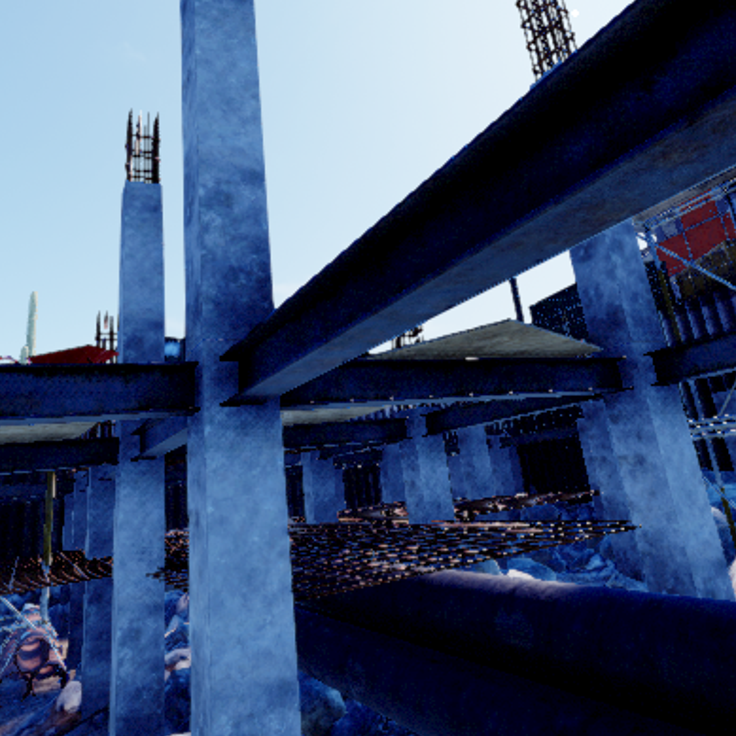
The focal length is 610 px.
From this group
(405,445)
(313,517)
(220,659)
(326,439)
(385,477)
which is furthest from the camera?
(385,477)

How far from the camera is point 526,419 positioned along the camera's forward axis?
26.6 meters

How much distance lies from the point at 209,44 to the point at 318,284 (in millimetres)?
3562

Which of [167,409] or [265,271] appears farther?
[265,271]

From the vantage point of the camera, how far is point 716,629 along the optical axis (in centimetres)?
383

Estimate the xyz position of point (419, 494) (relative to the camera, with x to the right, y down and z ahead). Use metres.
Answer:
(0.92, 2.16, 11.33)

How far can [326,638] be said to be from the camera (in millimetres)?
7885

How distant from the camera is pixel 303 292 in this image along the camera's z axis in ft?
10.9

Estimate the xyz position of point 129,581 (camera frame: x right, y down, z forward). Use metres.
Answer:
(-3.24, 2.81, 8.82)

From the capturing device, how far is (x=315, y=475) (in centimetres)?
1568

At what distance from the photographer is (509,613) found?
533 centimetres

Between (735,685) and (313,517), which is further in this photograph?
(313,517)

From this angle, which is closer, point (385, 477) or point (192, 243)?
point (192, 243)

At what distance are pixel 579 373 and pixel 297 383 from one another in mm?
4119

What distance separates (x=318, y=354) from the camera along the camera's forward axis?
327 centimetres

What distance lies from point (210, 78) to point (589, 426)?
461 inches

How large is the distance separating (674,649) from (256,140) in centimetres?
496

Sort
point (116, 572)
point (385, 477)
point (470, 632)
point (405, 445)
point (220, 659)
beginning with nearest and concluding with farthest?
point (220, 659), point (470, 632), point (116, 572), point (405, 445), point (385, 477)

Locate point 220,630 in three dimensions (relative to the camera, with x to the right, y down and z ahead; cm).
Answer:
(-100, 174, 447)

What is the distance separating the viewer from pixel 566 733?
4454 millimetres

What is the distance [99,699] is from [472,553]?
32.6ft

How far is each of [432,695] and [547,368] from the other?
131 inches

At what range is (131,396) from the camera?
473 centimetres
